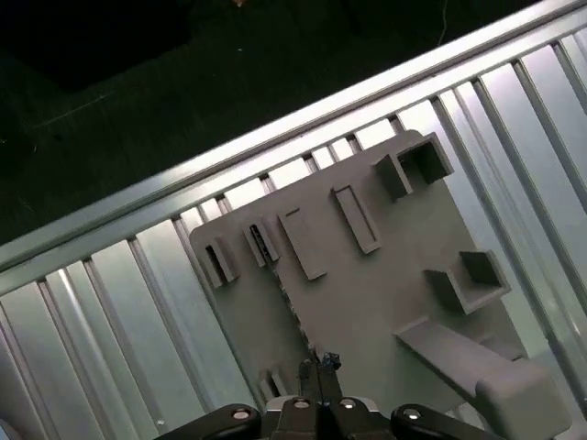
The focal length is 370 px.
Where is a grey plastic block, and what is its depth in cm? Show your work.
Location: (471, 272)
Edge pixels: (438, 297), (497, 265)
Apparent size = sqrt((497 - 438)**2 + (297 - 265)**2) = 67 px
True size ~ 4.9 cm
Distance from the camera = focal length * true size / apparent size = 370 * 4.9 / 67 = 27.1 cm
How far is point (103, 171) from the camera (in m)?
1.107
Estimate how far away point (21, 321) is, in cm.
28.8
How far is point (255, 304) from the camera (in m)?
0.288
